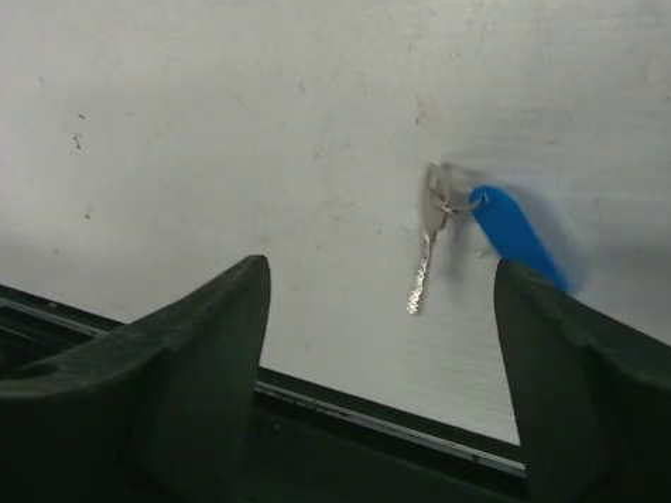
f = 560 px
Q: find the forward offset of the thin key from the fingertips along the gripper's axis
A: 54 millimetres
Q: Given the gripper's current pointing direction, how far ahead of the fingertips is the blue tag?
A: 36 millimetres
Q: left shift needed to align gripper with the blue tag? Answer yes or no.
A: No
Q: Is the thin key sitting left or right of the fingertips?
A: Right
